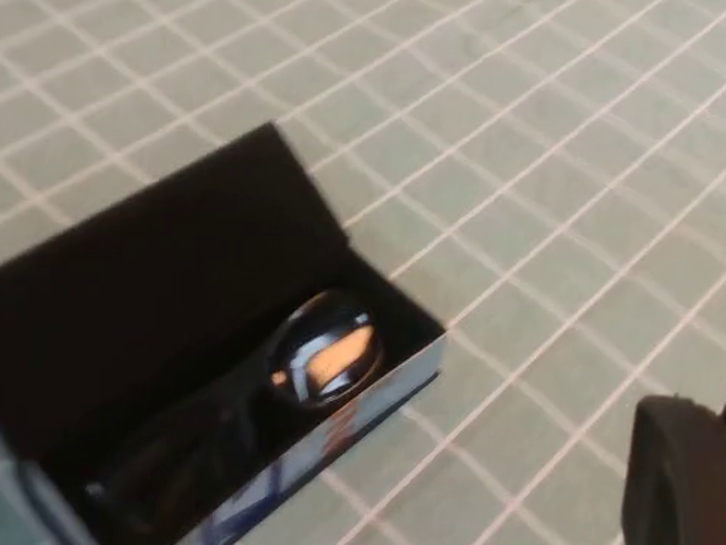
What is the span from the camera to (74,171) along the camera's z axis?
1.535 ft

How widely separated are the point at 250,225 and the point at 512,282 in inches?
5.60

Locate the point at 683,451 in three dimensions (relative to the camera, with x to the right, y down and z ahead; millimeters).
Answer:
(34, 19, 98)

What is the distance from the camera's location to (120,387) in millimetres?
324

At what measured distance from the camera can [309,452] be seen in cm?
34.6

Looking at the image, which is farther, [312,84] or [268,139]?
[312,84]

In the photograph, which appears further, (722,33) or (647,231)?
(722,33)

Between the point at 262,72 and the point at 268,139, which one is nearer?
the point at 268,139

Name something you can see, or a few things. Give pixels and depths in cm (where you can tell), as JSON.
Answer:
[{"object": "glasses", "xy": [319, 358]}, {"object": "case", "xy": [139, 291], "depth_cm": 34.5}]

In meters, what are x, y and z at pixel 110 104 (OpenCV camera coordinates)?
(-0.140, -0.094, 0.503)

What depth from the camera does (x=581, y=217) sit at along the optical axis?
472 millimetres

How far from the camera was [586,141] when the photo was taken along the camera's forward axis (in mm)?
508

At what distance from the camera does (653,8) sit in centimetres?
59.3

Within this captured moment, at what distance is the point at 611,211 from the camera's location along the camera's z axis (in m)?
0.475

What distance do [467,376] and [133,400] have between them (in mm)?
152

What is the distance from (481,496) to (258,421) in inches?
3.98

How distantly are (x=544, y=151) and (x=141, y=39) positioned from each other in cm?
24.6

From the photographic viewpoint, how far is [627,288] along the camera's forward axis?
44.4 centimetres
